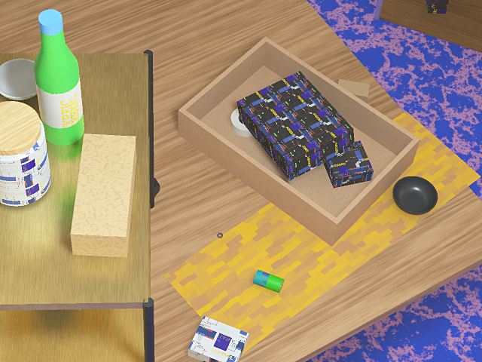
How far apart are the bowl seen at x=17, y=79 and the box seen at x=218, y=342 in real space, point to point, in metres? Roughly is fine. 0.6 metres.
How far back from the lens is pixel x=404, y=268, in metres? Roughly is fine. 2.0 metres.
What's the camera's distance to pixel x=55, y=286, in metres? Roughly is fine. 1.4 metres.
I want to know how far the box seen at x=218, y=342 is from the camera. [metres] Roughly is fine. 1.8 metres.
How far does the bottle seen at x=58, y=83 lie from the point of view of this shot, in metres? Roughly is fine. 1.5 metres.
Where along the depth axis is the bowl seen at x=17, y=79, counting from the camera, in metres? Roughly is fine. 1.6 metres.
